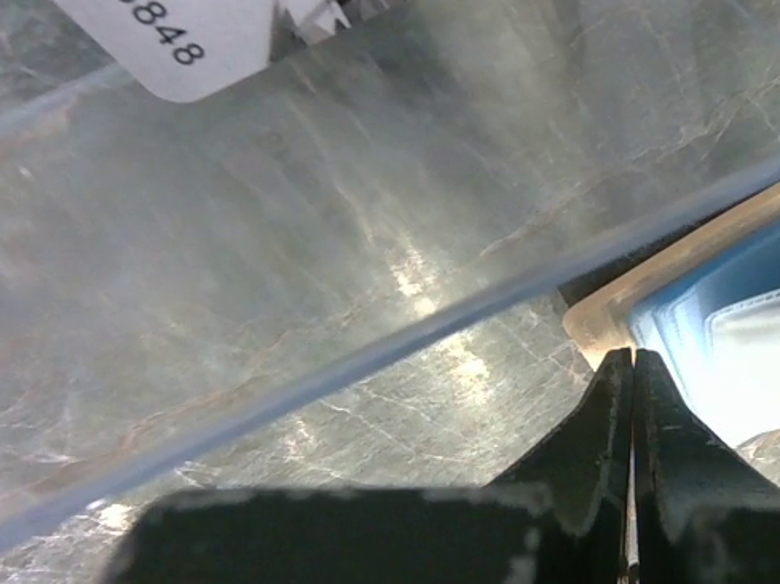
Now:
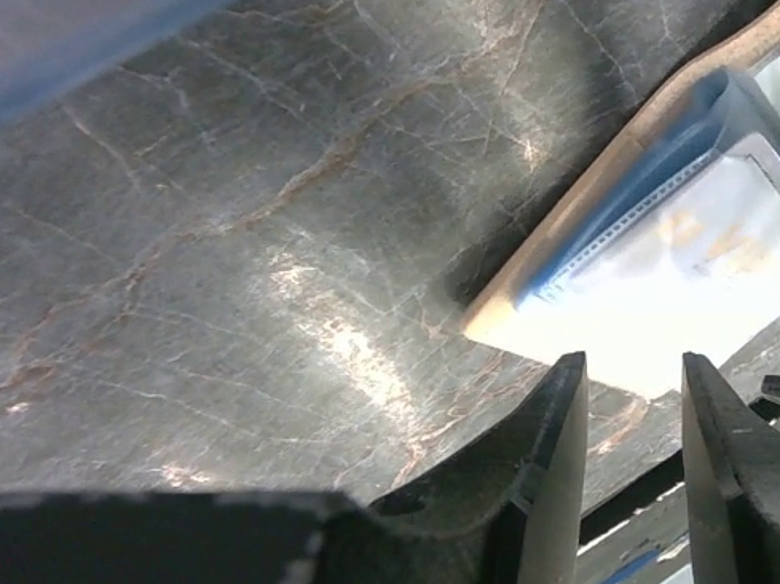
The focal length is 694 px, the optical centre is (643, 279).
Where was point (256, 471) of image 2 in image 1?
[403, 479]
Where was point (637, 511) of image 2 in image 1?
hidden
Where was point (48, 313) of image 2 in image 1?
[281, 336]
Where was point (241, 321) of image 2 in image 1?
[424, 355]
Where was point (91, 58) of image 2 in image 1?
[365, 139]
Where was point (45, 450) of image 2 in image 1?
[250, 444]
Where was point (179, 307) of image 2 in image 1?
[378, 339]
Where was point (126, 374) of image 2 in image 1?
[325, 389]
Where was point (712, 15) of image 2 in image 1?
out of view
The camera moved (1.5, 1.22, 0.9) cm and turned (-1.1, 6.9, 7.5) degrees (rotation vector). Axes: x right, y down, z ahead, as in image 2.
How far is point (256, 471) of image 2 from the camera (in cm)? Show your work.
In image 1: (403, 479)
Lens distortion: small
Without the rotation = (403, 479) rotated by (1.1, -6.9, -7.5) degrees = (336, 510)
Shift in x = 336 - 256 = 80 px
Pixels from centre = 336 - 643 = -307 px
Depth = (focal length × move right - pixels from centre × move ahead) / shift = (694 × 1.5 - (-307) × 0.9) / 80 = (1041 - (-276.3)) / 80 = 1317.3 / 80 = 16.5 cm
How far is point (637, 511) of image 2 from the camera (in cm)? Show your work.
In image 1: hidden, so can't triangulate
Depth by eye ≈ 31.6 cm
